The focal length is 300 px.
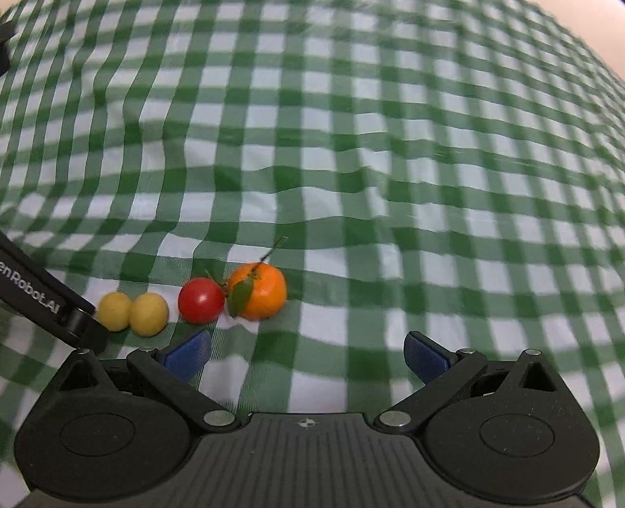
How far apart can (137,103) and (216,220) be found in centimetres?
18.3

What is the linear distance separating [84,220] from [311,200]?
9.53 inches

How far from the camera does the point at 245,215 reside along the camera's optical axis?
0.264m

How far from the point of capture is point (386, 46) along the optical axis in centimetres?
31.8

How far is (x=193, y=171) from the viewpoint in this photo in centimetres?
27.1

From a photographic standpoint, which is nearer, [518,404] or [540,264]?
[518,404]

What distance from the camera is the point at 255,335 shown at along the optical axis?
17.9 cm

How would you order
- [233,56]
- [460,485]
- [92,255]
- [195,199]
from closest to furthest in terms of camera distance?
[460,485], [92,255], [195,199], [233,56]

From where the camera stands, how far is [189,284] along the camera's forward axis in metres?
0.183

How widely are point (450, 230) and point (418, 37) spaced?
28.8 centimetres

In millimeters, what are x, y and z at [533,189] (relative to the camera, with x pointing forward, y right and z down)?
(269, 255, -75)

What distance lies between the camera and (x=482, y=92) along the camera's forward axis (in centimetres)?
31.3

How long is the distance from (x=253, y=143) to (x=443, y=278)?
0.222 m

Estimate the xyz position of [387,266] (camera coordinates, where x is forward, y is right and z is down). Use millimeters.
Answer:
(229, 59, 10)

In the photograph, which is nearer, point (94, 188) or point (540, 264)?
point (540, 264)

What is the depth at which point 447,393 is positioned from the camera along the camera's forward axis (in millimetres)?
64

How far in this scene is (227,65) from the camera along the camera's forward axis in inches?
11.71

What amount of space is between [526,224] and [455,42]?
28.5cm

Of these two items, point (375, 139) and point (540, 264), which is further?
point (375, 139)

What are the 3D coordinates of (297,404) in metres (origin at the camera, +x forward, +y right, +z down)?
(0.148, -0.008, 0.082)

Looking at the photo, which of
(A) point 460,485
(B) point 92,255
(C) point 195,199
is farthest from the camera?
(C) point 195,199

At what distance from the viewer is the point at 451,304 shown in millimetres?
210

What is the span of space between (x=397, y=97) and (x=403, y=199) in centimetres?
14.6
